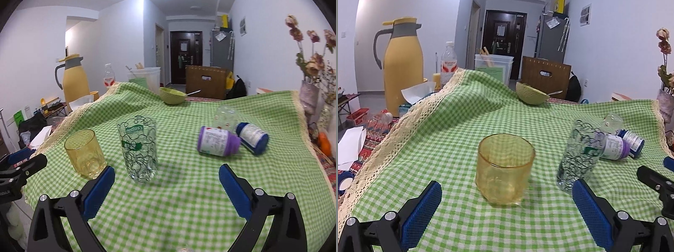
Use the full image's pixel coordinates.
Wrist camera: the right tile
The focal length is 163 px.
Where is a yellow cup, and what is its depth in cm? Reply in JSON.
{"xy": [504, 169], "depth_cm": 18.2}
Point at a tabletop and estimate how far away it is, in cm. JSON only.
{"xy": [534, 249], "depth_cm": 16.7}
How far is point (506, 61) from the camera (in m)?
0.591
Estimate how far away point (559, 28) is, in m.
2.484
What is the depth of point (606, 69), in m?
1.375
